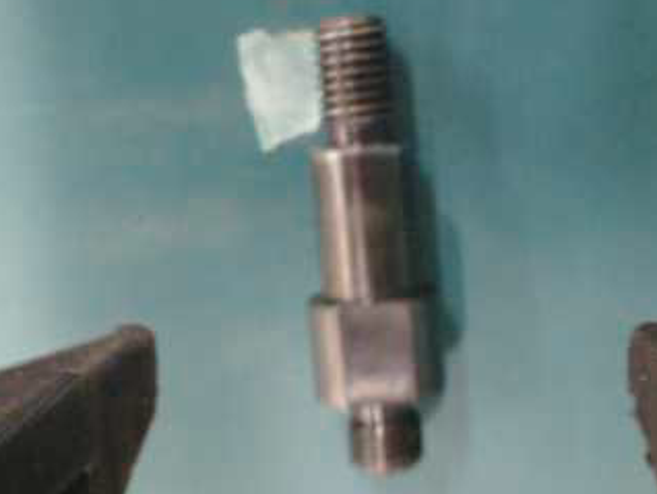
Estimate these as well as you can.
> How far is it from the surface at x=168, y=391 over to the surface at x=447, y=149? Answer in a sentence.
Measured in 3D, the distance from the surface at x=168, y=391 to the surface at x=447, y=149 is 55 mm.
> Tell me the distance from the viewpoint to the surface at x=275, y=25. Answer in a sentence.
Measured from the camera, the surface at x=275, y=25 is 193 mm away.
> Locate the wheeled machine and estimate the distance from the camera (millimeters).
I don't see the wheeled machine anywhere in the frame.
